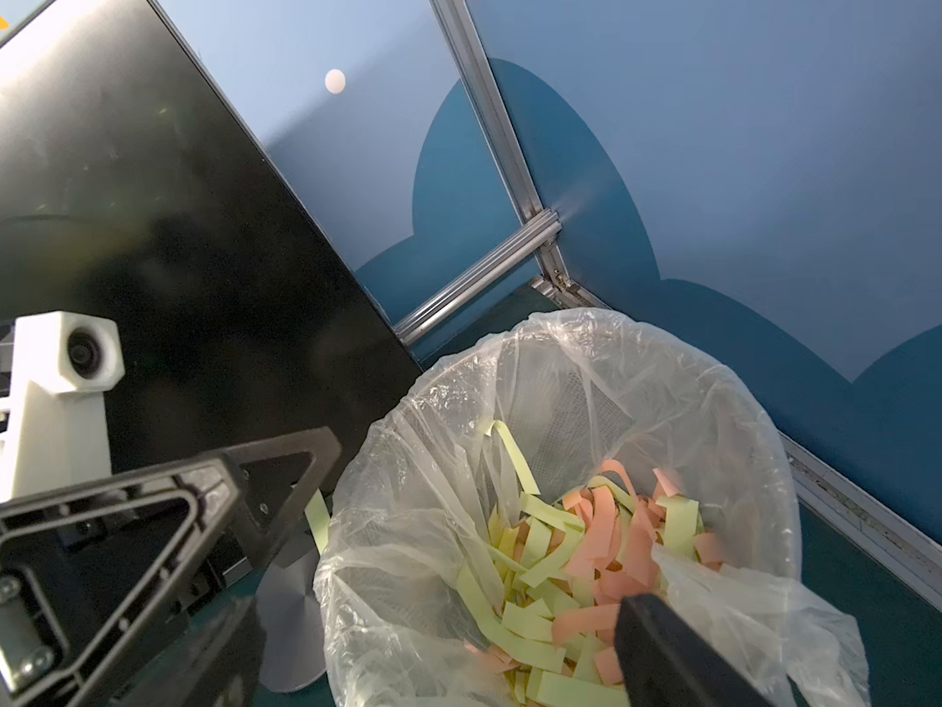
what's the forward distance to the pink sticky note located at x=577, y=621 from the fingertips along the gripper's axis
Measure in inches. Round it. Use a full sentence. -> The forward distance from the fingertips along the gripper's pointing direction to the pink sticky note located at x=577, y=621 is 7 inches.
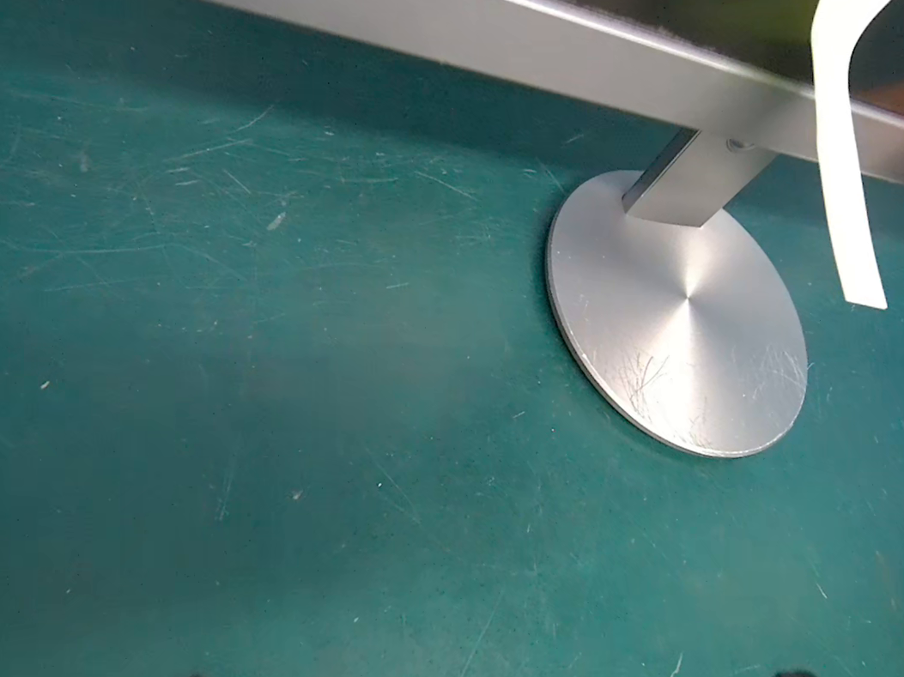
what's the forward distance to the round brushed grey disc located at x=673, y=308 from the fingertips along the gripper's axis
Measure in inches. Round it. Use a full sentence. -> The forward distance from the fingertips along the gripper's pointing direction to the round brushed grey disc located at x=673, y=308 is 10 inches.
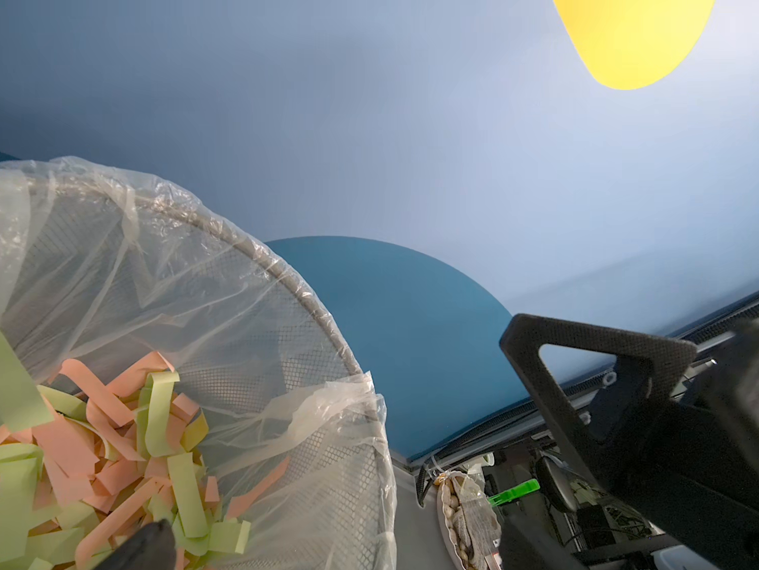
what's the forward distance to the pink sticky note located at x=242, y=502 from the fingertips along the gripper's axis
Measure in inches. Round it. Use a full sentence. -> The forward distance from the fingertips along the gripper's pointing direction to the pink sticky note located at x=242, y=502 is 5 inches.
